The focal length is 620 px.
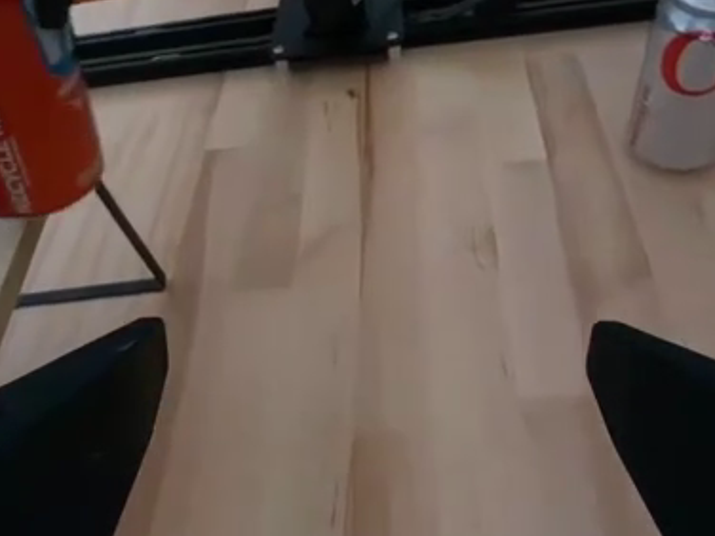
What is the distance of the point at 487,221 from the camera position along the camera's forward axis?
437mm

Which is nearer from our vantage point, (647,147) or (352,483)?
(352,483)

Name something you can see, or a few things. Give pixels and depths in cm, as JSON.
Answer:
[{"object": "silver diet-cola can", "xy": [691, 67], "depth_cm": 36.8}]

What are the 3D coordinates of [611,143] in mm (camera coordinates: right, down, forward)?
(190, -94, 466)

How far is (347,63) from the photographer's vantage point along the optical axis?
1.896ft

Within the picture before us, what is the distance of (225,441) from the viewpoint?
363mm

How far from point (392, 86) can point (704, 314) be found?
1.015 ft

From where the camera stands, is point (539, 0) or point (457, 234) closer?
point (457, 234)

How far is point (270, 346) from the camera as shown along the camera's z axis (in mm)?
399

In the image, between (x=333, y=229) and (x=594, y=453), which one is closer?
(x=594, y=453)

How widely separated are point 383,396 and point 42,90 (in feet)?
0.794

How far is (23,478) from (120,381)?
0.076ft

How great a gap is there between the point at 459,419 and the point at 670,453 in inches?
10.66

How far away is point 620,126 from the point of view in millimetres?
476

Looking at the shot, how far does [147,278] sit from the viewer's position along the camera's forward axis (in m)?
0.447

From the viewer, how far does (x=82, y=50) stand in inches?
25.08

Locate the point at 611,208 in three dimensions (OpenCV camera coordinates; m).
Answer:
(0.174, -0.041, 0.429)

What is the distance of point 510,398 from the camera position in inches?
14.02
